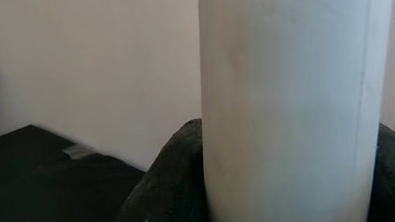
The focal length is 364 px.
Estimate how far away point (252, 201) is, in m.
0.062
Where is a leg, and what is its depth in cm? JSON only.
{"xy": [289, 49], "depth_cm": 5.6}
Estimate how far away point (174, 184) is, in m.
0.064
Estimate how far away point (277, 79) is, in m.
0.057
